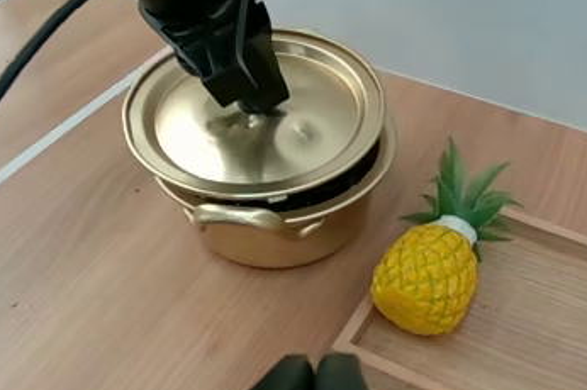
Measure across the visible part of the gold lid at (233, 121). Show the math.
True size: about 16.3 cm
Endpoints: (128, 140), (382, 96)
Size in the image = sqrt((382 - 128)^2 + (140 - 96)^2) = 258 px
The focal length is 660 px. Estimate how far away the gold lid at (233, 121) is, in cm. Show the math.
Depth = focal length * true size / size in the image = 660 * 16.3 / 258 = 41.7 cm
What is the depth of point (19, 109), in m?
0.570
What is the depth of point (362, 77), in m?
0.448
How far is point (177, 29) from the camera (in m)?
0.338
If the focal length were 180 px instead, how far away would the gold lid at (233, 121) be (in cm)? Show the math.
Depth = focal length * true size / size in the image = 180 * 16.3 / 258 = 11.4 cm
